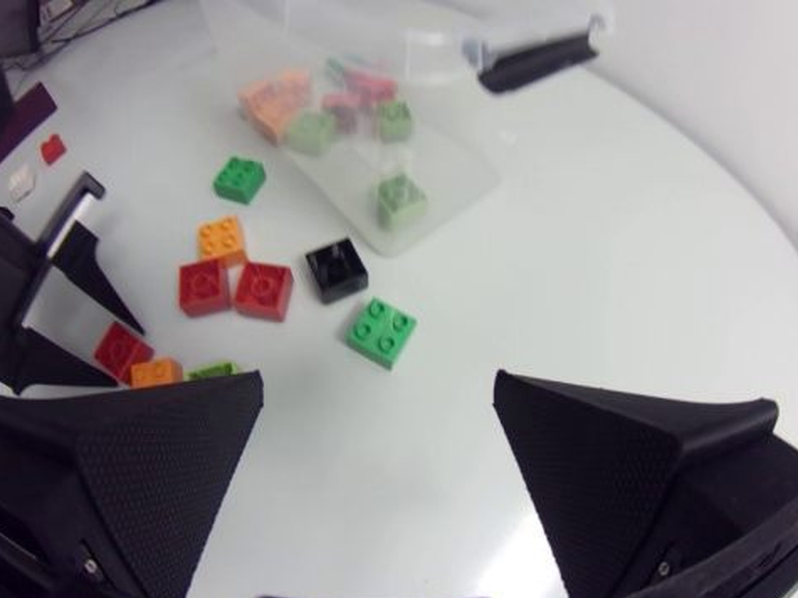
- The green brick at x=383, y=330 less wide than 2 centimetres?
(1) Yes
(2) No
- (2) No
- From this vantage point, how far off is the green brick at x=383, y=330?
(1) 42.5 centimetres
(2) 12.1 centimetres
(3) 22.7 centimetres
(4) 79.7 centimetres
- (3) 22.7 centimetres
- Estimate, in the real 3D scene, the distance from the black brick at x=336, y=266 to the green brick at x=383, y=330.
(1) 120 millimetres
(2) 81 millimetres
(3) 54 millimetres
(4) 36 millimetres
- (3) 54 millimetres
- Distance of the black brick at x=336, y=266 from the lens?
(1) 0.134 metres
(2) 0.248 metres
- (2) 0.248 metres
